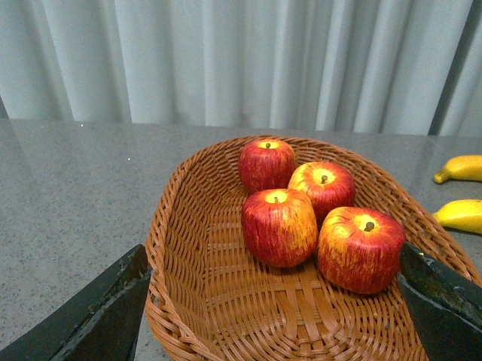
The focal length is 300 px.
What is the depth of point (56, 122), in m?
0.670
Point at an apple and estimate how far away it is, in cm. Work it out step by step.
Position in the image: (278, 226)
Edges: (272, 188), (287, 267)
Span in pixels = √((287 - 272)² + (267 - 188)²) = 80 px
Physical span ≈ 7.1 cm
Depth = focal length · physical span / span in pixels = 300 · 7.1 / 80 = 26.6 cm
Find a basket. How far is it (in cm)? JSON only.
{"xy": [162, 226], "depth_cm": 24.3}
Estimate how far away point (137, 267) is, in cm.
8.5
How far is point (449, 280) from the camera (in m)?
0.079
